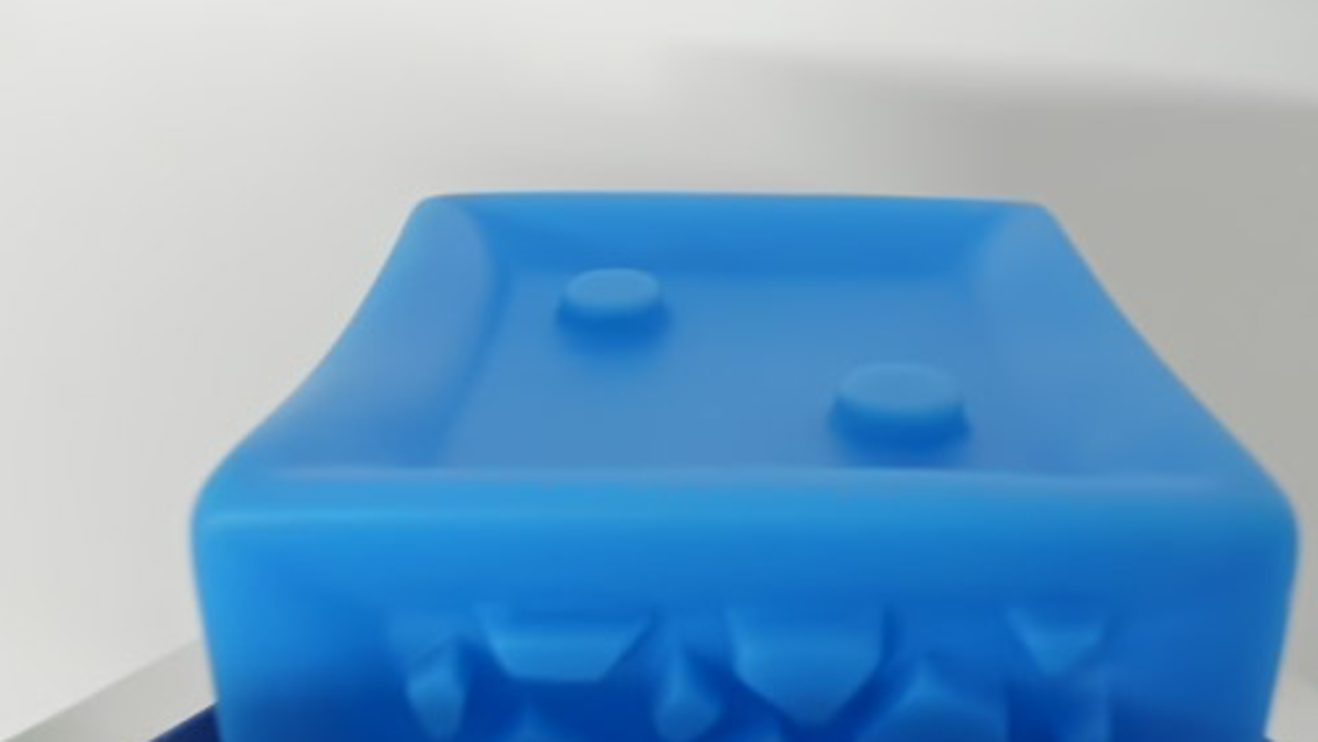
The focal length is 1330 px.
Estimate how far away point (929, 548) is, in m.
0.071
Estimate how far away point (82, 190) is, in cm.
19.0
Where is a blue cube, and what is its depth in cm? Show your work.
Pixel: (682, 517)
Edges: (198, 517), (1290, 517)
Apparent size = 1290 - 198 = 1092 px
Physical size: about 5.8 cm
Depth = focal length * physical size / apparent size = 1330 * 5.8 / 1092 = 7.1 cm
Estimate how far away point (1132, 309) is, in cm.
19.5
